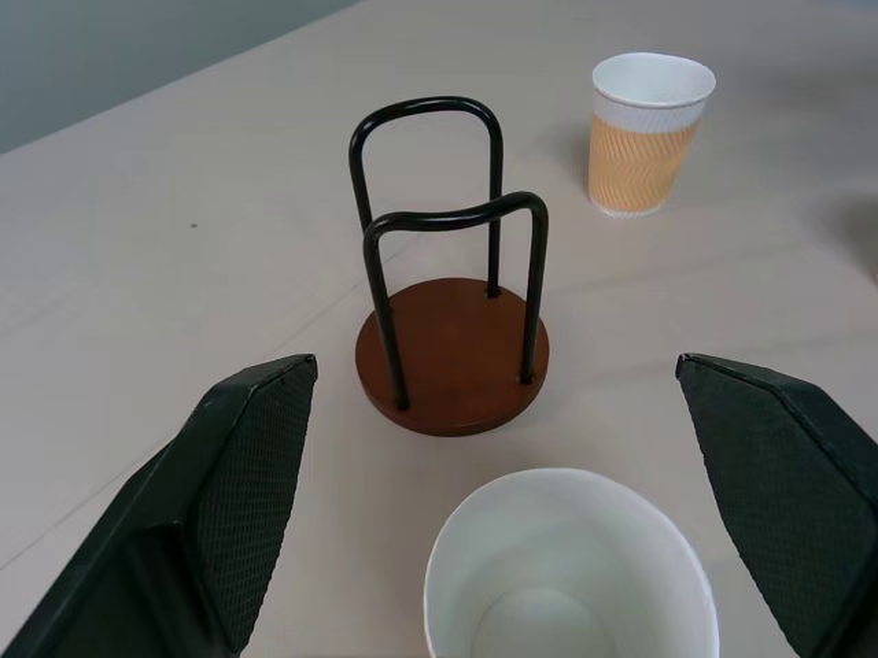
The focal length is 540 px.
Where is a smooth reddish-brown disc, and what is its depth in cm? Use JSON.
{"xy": [458, 336], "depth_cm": 30.1}
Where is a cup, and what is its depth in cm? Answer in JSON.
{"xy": [556, 562], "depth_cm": 18.8}
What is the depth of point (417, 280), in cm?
34.9
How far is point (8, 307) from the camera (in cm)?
37.5
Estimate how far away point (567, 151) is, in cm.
42.9
